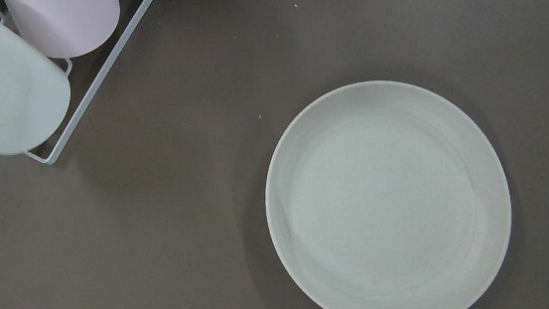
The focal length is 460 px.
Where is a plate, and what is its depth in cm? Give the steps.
Position in the image: (388, 204)
Opposite edges: (266, 206), (510, 206)
Size in pixels = 510 - 266 = 244 px
True size ≈ 19.7 cm
Distance = focal length * true size / size in pixels = 460 * 19.7 / 244 = 37.1 cm
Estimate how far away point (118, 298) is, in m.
0.382
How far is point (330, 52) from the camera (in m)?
0.422
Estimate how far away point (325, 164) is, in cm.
40.1
